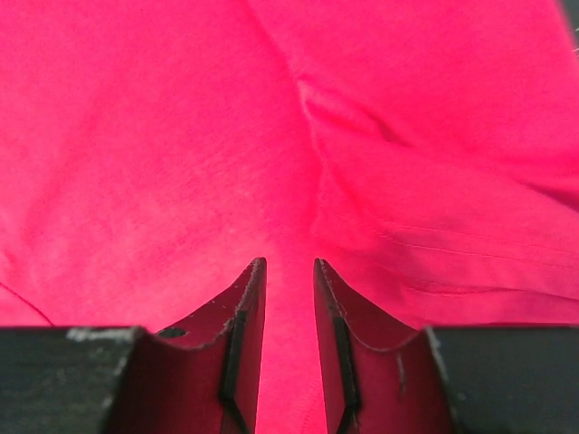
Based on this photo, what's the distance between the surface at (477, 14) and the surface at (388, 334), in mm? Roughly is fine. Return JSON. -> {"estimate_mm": 138}
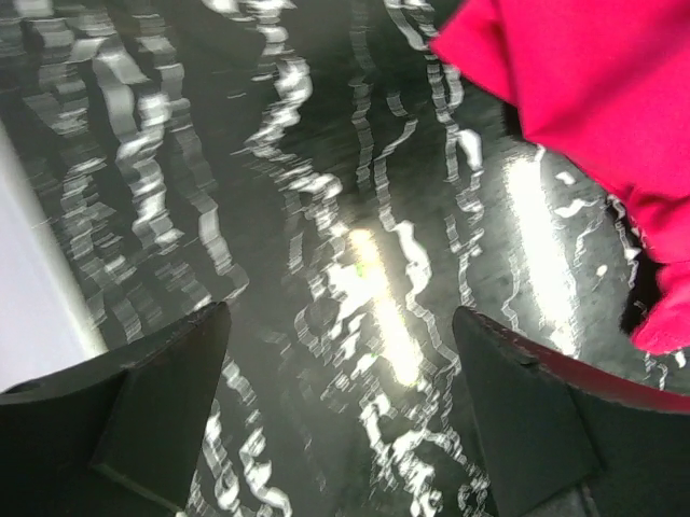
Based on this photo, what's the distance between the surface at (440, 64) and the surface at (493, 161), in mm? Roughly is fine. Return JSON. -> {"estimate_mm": 70}
